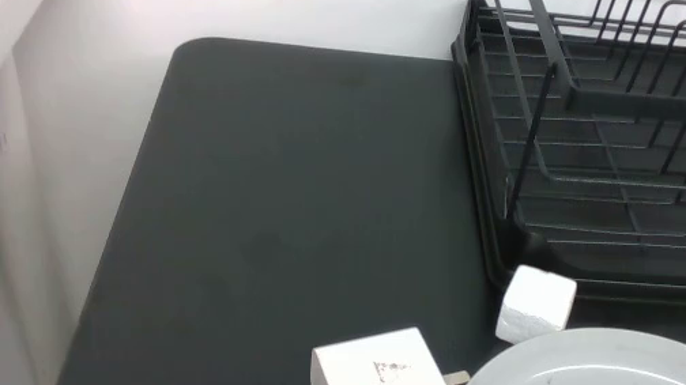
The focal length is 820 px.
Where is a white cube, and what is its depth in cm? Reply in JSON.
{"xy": [539, 297], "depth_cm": 42.6}
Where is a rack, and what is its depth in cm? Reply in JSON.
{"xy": [670, 144], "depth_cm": 60.4}
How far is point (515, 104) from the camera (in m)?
0.599
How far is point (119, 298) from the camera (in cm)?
43.4
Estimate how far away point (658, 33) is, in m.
0.727
